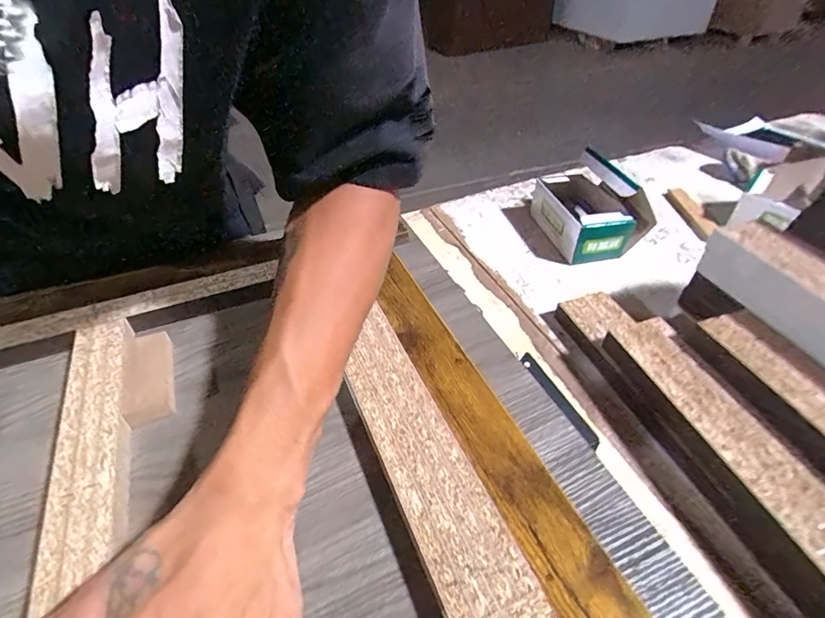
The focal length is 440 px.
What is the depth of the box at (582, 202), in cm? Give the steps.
Edge pixels: (552, 174), (618, 257)
Real size: about 12.1 cm
Apparent size = sqrt((618 - 552)^2 + (257 - 174)^2) = 106 px
Depth = focal length * real size / apparent size = 440 * 12.1 / 106 = 50.2 cm
